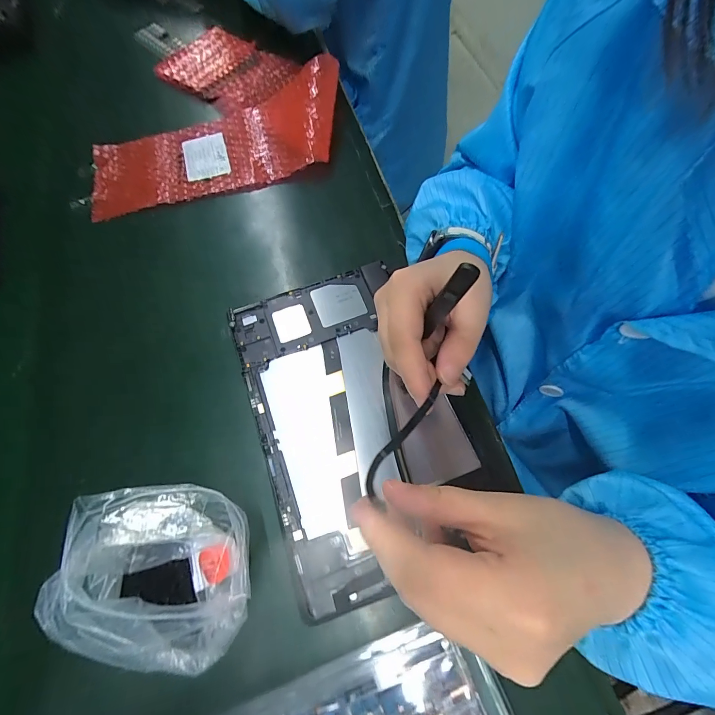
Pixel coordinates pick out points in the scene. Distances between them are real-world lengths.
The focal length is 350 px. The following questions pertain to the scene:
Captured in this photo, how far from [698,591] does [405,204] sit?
87.8 centimetres

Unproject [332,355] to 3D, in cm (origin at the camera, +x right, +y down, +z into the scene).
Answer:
(-2.1, -0.2, 29.9)

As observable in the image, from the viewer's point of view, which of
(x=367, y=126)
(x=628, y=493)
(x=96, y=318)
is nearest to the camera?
(x=628, y=493)

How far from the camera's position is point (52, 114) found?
639 mm

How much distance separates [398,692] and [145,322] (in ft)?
1.471

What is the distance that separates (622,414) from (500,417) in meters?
0.111

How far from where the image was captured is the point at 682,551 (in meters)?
0.169

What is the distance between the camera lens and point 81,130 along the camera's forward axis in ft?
2.196

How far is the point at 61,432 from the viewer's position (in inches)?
17.94

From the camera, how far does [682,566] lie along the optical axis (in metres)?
0.167

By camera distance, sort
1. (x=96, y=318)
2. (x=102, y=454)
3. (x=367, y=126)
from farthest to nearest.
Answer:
(x=367, y=126) > (x=102, y=454) > (x=96, y=318)

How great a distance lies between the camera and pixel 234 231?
0.386m

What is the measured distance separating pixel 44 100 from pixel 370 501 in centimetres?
88.7

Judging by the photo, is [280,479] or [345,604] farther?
[280,479]

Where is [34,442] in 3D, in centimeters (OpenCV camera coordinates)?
(-40.9, 10.8, 44.3)

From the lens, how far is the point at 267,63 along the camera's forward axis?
0.472 m

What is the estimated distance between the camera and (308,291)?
0.317 metres

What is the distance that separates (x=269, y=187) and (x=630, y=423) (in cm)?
41.7

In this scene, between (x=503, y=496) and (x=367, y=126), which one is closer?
(x=503, y=496)

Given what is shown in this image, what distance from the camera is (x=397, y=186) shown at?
83.6 cm

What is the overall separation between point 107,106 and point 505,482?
872 mm

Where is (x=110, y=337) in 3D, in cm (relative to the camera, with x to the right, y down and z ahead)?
(-31.2, -2.5, 44.3)
